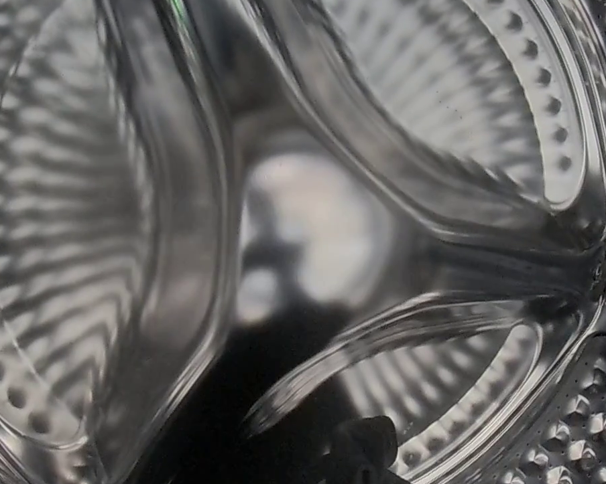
[request] From where this photo was taken, how far away is pixel (601,475)? I need it in mm. A rough figure will do.
[reply] ~151 millimetres
[request] Find the real distance, not the image one, between pixel (526,228) and pixel (116,215). I need it in mm. A rough figure will do.
[reply] ~221 millimetres
[request] Please tell me the depth of pixel (116,215) as seen from the camera. I need it in mm. A rough figure will do.
[reply] ~148 millimetres
[request] Distance from pixel (70,308) to pixel (533,471)? I need it in mm. A rough figure will do.
[reply] ~326 millimetres
[request] Tell me the distance from the viewpoint to pixel (531,26). I need it in mm. A rough figure will do.
[reply] ~205 millimetres
[request] Which has the lower depth value, pixel (513,385) or pixel (70,308)?
[reply] pixel (70,308)
[request] Judge whether pixel (533,471) lies more than 360 millimetres away from the camera. (Y/N)
[reply] N
